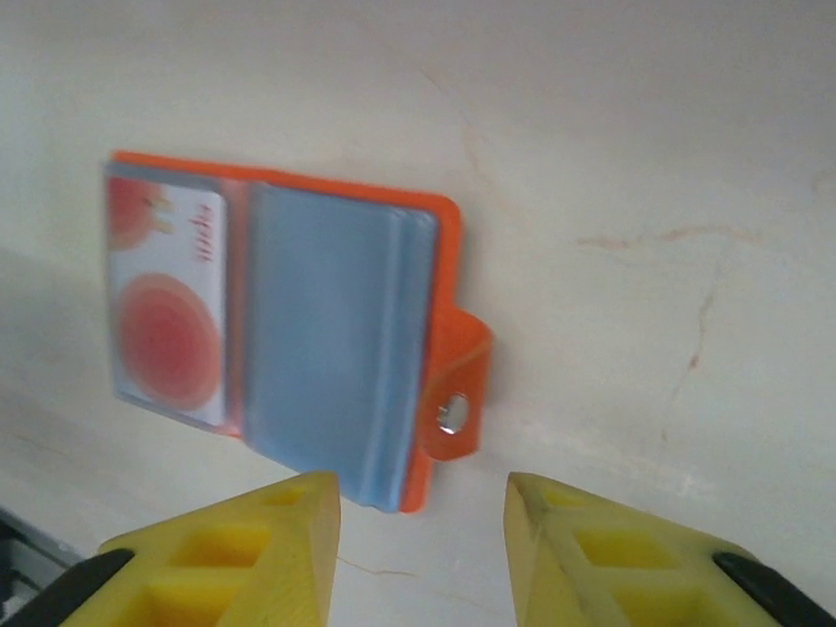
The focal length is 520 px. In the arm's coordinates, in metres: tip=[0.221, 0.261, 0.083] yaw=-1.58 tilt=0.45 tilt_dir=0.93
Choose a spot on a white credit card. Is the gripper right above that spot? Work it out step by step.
White credit card: pixel (163, 301)
Going straight down, the gripper lands at: (504, 379)
Error right in the picture ≈ -0.123 m
Error up in the picture ≈ 0.019 m
Picture right, in the arm's axes = (cos(yaw), sin(yaw)) = (cos(-1.58), sin(-1.58)) = (-0.009, -1.000)
Picture up, in the arm's axes = (-sin(yaw), cos(yaw)) = (1.000, -0.009)
Move = error right · picture right + error up · picture up = -0.123 · (-0.009, -1.000) + 0.019 · (1.000, -0.009) = (0.020, 0.123) m
Goal = tip + move = (0.221, 0.261) + (0.020, 0.123) = (0.241, 0.384) m
Distance to move = √(0.020² + 0.123²) = 0.125 m
Lined up (within 0.02 m)? 0.125 ≥ 0.02, so no
